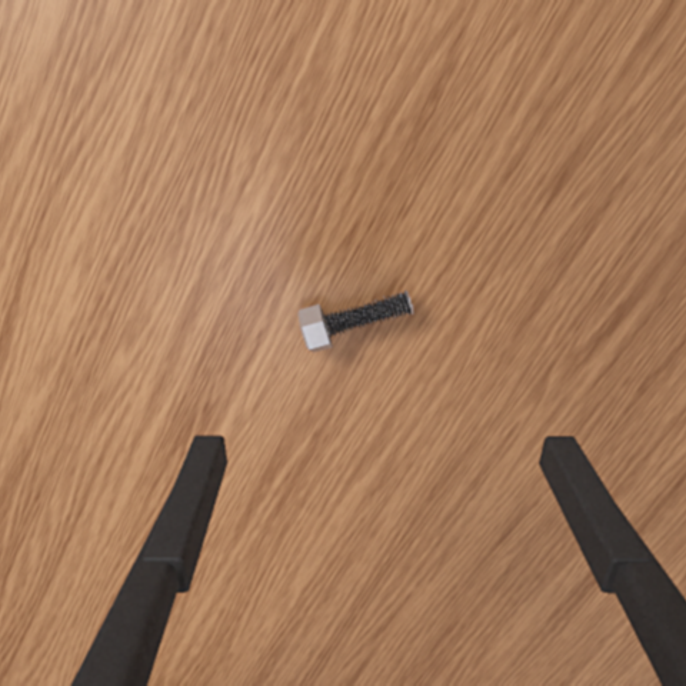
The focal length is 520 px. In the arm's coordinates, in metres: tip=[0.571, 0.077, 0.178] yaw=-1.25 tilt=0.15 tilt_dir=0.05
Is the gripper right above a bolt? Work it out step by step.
Bolt: at (330, 325)
Spot straight below the gripper: (357, 324)
Offset right in the image ≈ -0.013 m
Offset up in the image ≈ 0.000 m
Image right, in the arm's axes = (cos(yaw), sin(yaw)) = (cos(-1.25), sin(-1.25)) = (0.315, -0.949)
Image up, in the arm's axes = (-sin(yaw), cos(yaw)) = (0.949, 0.315)
Move = offset right × image right + offset up × image up = -0.013 × (0.315, -0.949) + 0.000 × (0.949, 0.315) = (-0.004, 0.012) m
Target = tip + move = (0.571, 0.077) + (-0.004, 0.012) = (0.567, 0.089) m
Distance to move = √((-0.004)² + 0.012²) = 0.013 m
Lined up (within 0.02 m)? 0.013 < 0.02, so yes
